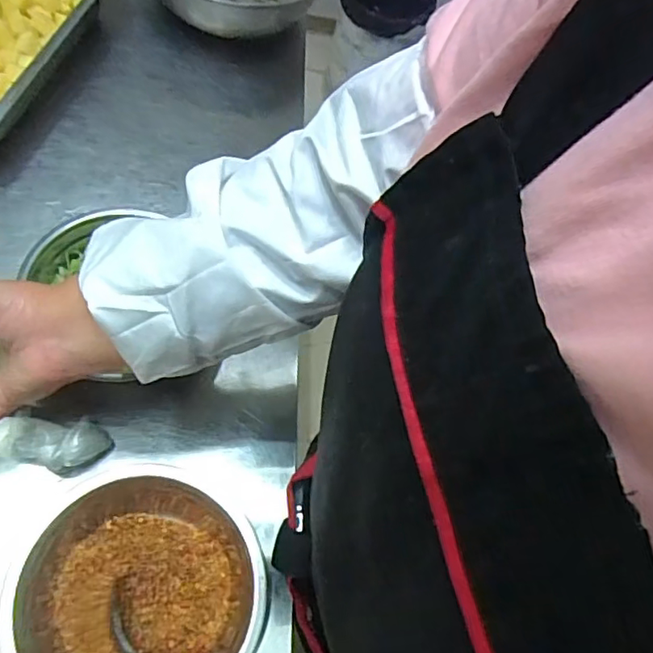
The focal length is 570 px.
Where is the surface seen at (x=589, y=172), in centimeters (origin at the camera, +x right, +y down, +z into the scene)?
(7.0, -4.1, 15.6)

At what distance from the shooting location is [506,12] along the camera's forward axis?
22.3 centimetres

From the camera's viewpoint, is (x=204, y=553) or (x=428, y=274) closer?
(x=428, y=274)

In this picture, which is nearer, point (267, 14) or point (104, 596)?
point (104, 596)

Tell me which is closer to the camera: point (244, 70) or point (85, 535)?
point (85, 535)

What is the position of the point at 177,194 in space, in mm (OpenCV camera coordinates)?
(-160, -140, 596)

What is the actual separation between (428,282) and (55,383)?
0.914 feet

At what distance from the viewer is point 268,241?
0.322m

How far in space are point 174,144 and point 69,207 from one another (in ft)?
0.456

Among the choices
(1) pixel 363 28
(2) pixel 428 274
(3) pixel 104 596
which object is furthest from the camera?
(1) pixel 363 28

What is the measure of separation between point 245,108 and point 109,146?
6.86 inches

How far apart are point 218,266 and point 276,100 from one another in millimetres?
457

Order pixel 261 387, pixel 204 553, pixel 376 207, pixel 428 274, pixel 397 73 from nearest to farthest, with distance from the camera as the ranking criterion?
pixel 428 274, pixel 376 207, pixel 397 73, pixel 204 553, pixel 261 387

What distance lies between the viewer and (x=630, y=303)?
0.505 feet

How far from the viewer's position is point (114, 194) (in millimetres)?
578

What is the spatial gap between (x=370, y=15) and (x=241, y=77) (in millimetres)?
965

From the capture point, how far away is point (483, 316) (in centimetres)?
17.0

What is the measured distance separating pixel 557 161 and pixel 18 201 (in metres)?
0.544

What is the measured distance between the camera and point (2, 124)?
52.1 cm

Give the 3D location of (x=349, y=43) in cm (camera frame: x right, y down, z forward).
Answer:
(5.7, -75.2, 151.4)

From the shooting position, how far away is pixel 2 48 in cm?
58.2

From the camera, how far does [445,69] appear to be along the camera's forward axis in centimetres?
25.0

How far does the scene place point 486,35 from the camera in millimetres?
233
